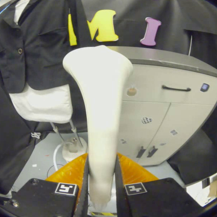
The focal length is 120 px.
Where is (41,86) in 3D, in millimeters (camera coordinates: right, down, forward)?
(-203, -76, 300)

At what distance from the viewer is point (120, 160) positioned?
0.120 m

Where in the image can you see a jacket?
[32,49]

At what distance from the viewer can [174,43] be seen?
570 millimetres

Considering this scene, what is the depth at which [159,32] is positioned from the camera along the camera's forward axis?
0.528m

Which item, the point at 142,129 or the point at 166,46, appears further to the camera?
the point at 166,46

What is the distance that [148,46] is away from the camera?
0.606 meters

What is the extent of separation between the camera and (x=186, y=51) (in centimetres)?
58.5

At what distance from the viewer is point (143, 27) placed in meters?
0.511

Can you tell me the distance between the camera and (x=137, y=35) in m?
0.550

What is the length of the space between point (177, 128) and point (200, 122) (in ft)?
0.363

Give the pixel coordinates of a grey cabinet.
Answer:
(168,110)

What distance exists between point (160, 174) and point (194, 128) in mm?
429

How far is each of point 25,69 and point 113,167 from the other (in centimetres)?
37.7

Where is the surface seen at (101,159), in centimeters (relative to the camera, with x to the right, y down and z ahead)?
(-0.7, 6.0, 10.8)

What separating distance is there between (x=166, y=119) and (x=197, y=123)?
0.159 m

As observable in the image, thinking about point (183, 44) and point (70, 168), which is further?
point (183, 44)

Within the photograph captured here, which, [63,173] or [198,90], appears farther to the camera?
[198,90]

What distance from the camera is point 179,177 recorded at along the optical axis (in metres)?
0.495
